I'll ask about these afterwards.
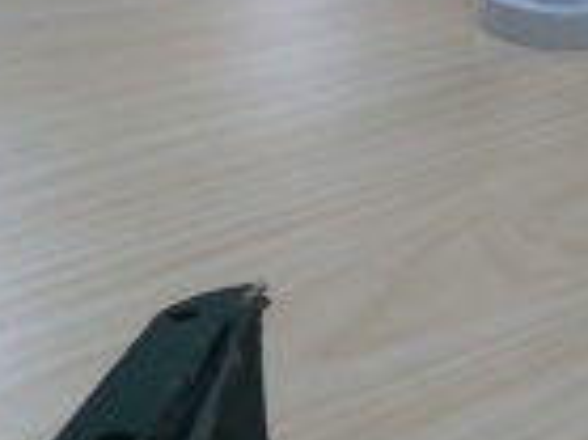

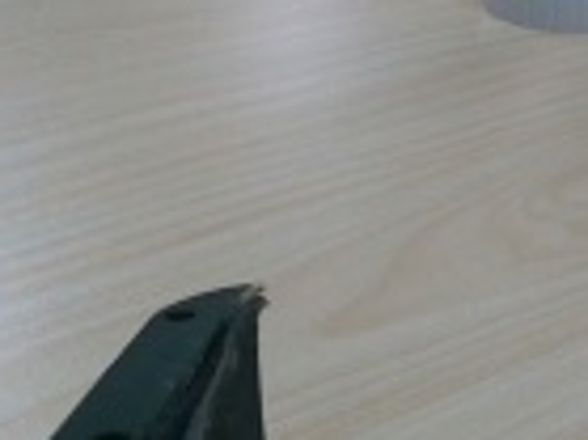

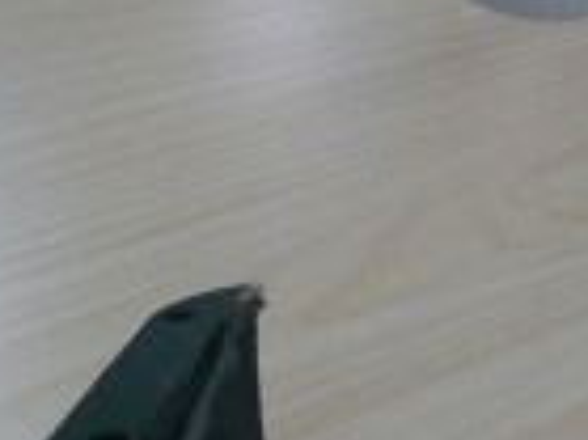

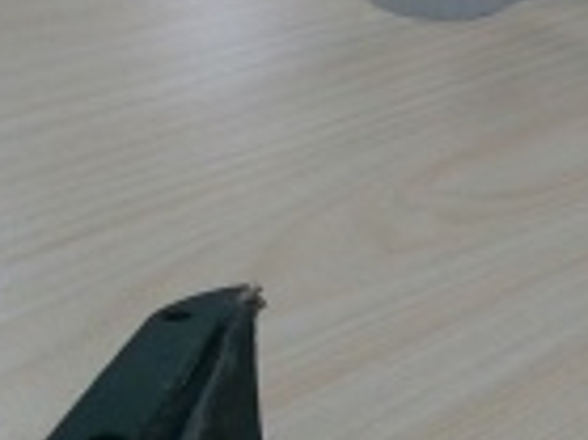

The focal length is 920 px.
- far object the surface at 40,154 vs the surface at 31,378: surface at 40,154
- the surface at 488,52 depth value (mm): 340
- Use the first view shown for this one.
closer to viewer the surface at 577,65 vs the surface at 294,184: surface at 294,184
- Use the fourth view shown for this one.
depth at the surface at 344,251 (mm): 235
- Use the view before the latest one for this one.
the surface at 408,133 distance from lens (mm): 280
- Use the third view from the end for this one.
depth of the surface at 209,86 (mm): 318
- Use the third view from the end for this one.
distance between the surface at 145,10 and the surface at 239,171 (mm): 134
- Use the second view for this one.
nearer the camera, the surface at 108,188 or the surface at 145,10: surface at 108,188
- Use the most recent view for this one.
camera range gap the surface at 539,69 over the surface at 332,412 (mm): 141
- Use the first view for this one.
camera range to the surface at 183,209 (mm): 266
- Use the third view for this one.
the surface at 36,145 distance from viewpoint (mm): 275
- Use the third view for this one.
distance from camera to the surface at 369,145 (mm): 273
